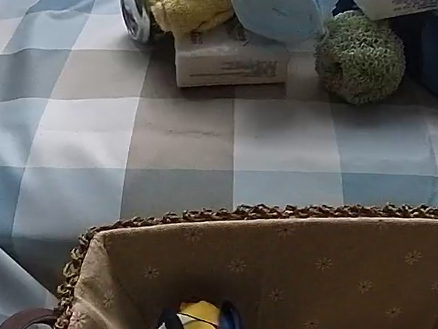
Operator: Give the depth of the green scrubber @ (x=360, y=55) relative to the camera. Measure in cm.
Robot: 31.9 cm
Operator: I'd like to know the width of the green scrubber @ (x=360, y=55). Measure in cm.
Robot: 6.0 cm
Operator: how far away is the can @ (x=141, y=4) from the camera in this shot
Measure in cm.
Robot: 36.2 cm
